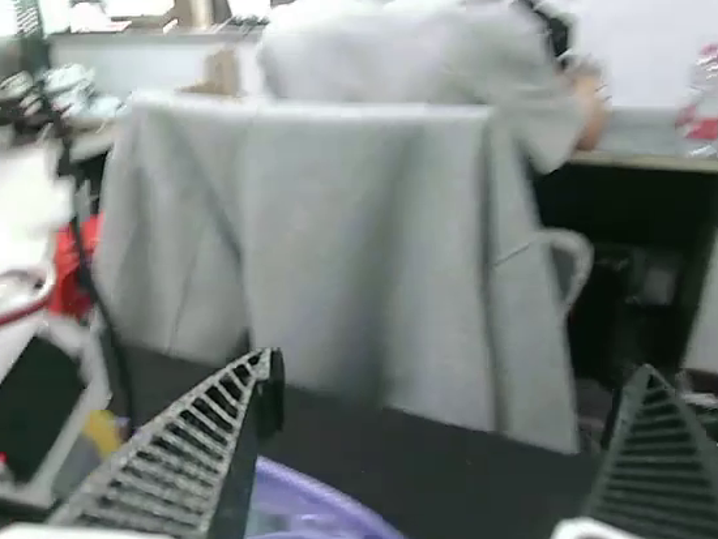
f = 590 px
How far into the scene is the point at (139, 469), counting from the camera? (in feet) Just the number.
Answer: 0.3
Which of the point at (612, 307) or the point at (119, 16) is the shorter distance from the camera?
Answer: point at (612, 307)
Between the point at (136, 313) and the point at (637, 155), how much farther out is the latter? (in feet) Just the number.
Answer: 2.5
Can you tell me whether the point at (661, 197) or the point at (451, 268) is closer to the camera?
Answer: point at (451, 268)
